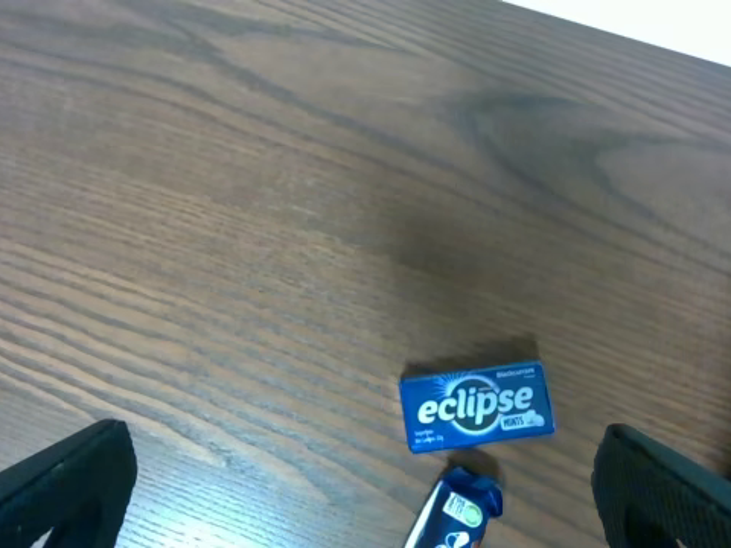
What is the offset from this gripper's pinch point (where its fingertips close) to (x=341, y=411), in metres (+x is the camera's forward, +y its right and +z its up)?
(0.182, -0.011, -0.043)

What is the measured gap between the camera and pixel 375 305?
0.963 feet

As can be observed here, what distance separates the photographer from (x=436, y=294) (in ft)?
0.97

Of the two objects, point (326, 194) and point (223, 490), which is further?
point (326, 194)

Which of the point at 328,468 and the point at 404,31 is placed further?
the point at 404,31

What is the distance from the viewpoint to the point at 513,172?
0.32m

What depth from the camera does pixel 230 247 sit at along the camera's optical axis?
29.9cm

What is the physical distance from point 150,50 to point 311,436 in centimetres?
27.4

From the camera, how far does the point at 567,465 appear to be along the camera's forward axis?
10.80 inches

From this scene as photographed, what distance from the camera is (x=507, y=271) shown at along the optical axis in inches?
11.86

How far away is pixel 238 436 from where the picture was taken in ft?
0.89

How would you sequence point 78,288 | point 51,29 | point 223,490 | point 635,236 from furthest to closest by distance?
point 51,29, point 635,236, point 78,288, point 223,490

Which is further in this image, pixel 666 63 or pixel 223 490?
pixel 666 63

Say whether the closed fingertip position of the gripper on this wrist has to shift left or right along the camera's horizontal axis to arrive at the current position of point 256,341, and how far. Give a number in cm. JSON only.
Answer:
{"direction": "left", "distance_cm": 6.1}

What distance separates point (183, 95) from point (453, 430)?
0.27 metres

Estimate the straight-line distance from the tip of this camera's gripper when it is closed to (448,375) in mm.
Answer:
175

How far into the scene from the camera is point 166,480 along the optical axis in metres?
0.27

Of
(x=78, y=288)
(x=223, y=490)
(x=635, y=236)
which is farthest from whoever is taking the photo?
(x=635, y=236)

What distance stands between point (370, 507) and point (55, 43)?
1.183ft

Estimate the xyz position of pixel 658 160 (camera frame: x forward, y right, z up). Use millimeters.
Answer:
(324, 192, 74)

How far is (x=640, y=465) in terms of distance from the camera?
81 mm

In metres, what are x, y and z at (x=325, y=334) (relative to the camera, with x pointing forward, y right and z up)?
(0.288, -0.024, -0.035)

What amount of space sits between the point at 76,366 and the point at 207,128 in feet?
0.54

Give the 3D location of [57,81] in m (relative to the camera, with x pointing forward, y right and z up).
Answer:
(0.324, -0.205, 0.128)

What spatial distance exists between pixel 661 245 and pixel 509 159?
0.357 feet

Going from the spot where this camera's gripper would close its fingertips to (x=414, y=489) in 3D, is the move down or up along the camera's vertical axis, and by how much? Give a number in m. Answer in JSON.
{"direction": "down", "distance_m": 0.083}

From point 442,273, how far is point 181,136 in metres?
0.19
